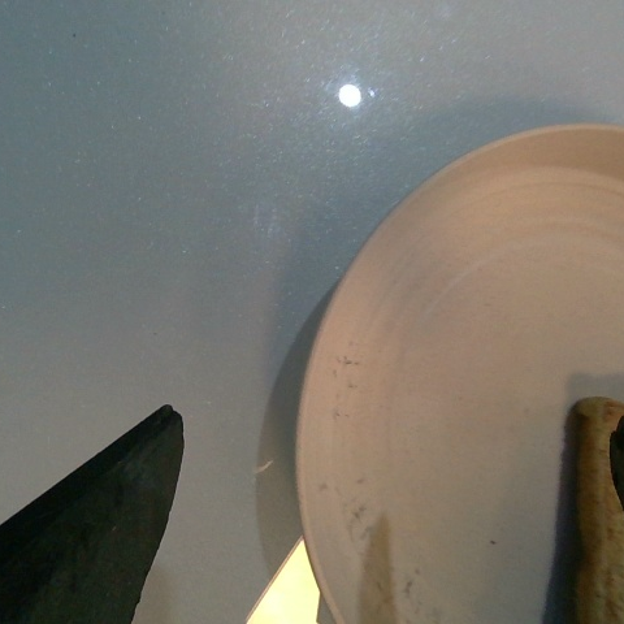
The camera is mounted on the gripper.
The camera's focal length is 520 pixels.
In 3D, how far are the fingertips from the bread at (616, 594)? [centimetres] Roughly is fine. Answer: Something like 13 centimetres.
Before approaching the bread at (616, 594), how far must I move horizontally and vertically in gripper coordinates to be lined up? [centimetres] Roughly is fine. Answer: The gripper should go 8 centimetres right and 10 centimetres down.
